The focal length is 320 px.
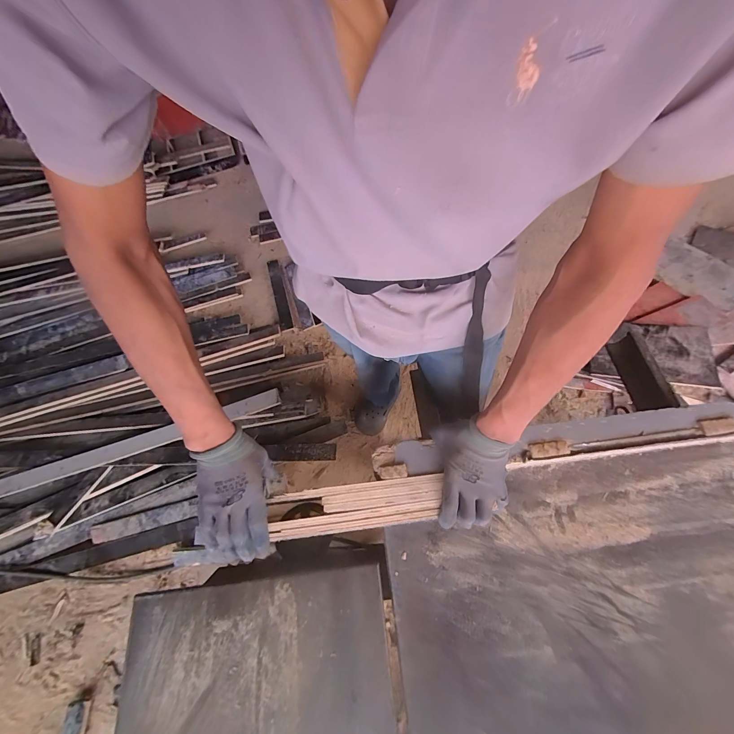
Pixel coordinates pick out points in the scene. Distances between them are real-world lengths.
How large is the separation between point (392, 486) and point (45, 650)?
4.860 feet

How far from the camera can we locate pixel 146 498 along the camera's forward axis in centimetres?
123.8

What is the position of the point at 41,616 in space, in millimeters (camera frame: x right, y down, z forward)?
(-1145, 877, 1139)

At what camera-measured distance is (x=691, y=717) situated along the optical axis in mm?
424

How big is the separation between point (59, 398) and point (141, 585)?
2.989ft

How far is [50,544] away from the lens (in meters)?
1.194

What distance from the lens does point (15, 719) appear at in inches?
39.73

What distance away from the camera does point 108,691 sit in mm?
1051

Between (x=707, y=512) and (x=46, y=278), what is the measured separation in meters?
2.850

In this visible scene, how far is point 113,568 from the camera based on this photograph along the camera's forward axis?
3.978 feet

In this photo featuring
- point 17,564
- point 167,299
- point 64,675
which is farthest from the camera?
point 17,564

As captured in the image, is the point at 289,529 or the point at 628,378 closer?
the point at 289,529

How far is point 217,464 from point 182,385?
0.396 ft

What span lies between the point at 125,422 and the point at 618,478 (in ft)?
5.433

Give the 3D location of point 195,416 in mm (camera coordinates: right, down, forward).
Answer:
(-215, 62, 406)

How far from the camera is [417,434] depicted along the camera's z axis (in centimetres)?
139.0

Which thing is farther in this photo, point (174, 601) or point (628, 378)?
point (628, 378)

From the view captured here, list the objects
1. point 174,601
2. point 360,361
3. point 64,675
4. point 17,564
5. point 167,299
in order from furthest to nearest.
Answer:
point 17,564 → point 64,675 → point 360,361 → point 174,601 → point 167,299

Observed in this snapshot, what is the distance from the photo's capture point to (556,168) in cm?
22.2

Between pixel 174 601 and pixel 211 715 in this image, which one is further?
pixel 174 601

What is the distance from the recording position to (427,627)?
1.586 ft

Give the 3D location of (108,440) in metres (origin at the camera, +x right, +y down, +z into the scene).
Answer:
(-1.053, 0.301, 1.321)

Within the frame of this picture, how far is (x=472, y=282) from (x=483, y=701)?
0.564 metres
